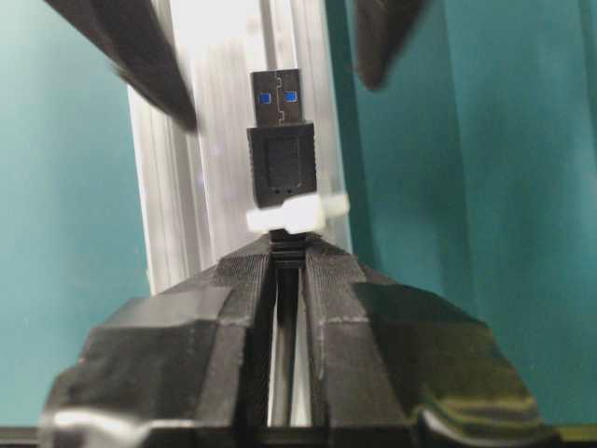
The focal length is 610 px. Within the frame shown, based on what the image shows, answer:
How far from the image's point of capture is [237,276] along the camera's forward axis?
0.113 metres

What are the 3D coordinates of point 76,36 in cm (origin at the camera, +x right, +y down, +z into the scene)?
(-7.0, -6.3, 19.3)

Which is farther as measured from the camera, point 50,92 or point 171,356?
point 50,92

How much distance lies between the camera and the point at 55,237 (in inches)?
7.64

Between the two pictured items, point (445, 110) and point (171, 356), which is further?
point (445, 110)

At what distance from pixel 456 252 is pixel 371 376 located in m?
0.139

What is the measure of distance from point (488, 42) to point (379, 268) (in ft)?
0.275

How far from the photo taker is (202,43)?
19.3 centimetres

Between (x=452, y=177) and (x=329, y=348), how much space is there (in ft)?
0.452

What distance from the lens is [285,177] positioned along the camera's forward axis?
0.138m

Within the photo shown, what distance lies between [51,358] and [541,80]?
186 millimetres

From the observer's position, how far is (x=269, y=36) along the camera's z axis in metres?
0.195

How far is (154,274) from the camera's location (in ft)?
0.633

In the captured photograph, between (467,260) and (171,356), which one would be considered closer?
(171,356)

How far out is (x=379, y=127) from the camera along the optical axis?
20.0 centimetres

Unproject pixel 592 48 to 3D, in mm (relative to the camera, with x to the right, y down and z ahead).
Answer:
(101, -63, 205)

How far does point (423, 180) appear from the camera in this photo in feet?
0.661

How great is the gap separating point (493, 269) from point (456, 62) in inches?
2.76

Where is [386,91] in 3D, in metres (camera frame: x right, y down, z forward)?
(0.030, -0.047, 0.200)

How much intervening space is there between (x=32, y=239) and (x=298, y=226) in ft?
0.330

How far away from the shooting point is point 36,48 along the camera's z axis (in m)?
0.192
